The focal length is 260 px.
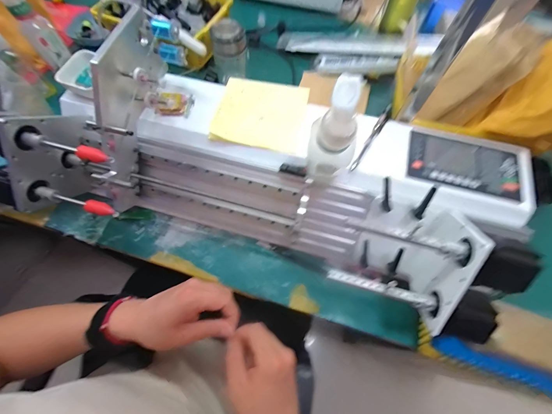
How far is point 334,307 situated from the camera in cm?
44.5

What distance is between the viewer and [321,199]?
41.2 cm

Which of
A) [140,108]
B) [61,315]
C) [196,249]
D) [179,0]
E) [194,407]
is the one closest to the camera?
[194,407]

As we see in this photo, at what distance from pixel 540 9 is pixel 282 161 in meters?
0.717

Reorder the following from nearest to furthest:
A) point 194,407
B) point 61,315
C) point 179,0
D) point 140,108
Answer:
point 194,407 < point 61,315 < point 140,108 < point 179,0

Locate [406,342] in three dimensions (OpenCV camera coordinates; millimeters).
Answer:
(212, 220, 417)

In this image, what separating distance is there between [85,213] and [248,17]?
2.458 ft

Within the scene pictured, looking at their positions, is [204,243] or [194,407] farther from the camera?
[204,243]

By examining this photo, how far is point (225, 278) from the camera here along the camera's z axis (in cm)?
46.7

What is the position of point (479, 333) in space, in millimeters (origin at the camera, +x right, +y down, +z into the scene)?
(249, 155, 313)

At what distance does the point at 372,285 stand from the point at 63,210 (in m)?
0.667

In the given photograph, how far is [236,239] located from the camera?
0.498 metres

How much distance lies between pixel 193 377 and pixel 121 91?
1.487ft

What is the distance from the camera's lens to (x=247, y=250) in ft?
1.597

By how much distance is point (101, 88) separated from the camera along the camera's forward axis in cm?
34.0

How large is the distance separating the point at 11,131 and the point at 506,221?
78.7 cm

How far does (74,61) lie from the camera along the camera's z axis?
55.2cm

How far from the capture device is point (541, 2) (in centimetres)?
57.2

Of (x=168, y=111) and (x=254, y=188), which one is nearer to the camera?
(x=254, y=188)

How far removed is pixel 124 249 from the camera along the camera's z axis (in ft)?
1.730

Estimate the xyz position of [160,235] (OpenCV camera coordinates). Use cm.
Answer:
(-23.4, 5.8, 52.1)

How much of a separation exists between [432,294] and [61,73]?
82.1 centimetres

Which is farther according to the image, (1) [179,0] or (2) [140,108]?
(1) [179,0]
